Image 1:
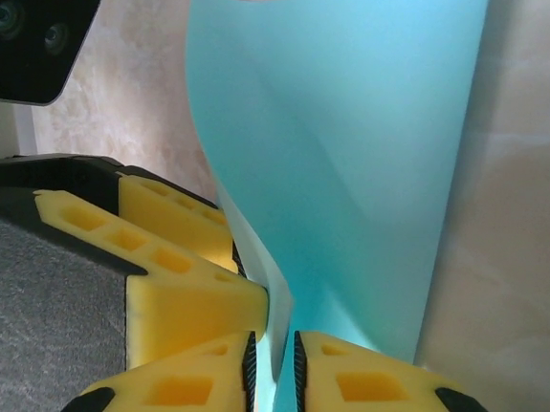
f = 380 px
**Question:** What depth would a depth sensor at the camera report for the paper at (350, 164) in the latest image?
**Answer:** 9.9 cm.

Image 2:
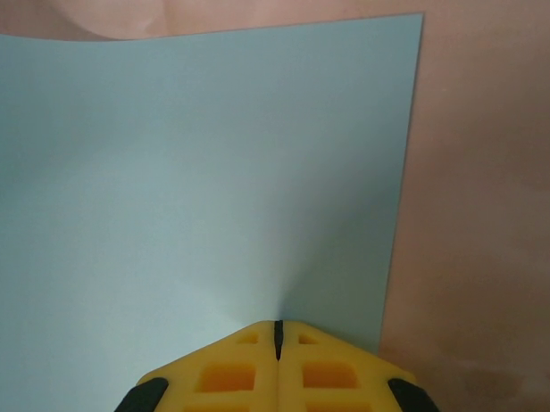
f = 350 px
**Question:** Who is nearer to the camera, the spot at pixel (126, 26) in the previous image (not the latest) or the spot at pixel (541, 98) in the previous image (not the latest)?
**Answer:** The spot at pixel (541, 98) in the previous image (not the latest).

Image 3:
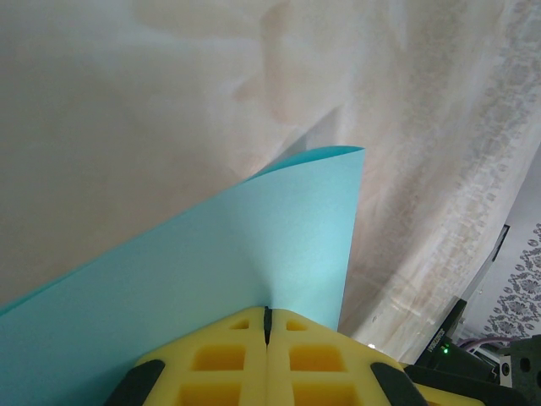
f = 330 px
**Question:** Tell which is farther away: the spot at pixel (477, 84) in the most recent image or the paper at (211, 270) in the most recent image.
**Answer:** The spot at pixel (477, 84) in the most recent image.

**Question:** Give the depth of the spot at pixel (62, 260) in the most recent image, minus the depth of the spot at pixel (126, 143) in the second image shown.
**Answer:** -6.3 cm.

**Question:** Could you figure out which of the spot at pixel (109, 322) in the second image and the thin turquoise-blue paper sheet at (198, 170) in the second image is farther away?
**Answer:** The spot at pixel (109, 322) in the second image.

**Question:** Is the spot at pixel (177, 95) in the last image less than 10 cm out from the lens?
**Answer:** Yes.

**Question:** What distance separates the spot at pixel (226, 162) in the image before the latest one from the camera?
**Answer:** 9.2 cm.

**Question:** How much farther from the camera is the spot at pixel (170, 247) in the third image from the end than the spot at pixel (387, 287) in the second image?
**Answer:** 2.0 cm.

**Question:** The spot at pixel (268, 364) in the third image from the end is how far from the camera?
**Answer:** 10.8 cm.

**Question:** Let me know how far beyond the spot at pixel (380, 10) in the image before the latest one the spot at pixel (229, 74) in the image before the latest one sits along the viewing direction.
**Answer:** 2.1 cm.

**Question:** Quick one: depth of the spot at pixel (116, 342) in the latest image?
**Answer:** 6.0 cm.

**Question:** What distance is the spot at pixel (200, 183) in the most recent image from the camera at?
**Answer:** 6.2 cm.

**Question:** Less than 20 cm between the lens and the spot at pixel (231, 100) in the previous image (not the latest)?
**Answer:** Yes.

